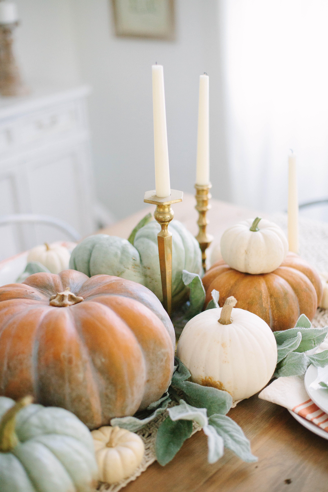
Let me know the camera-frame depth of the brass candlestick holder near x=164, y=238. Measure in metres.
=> approximately 1.146 metres
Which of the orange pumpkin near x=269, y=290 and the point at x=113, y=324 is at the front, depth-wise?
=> the point at x=113, y=324
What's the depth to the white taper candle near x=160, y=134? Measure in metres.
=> approximately 1.094 metres
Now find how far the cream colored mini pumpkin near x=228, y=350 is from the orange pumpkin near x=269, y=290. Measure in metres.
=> approximately 0.185 metres
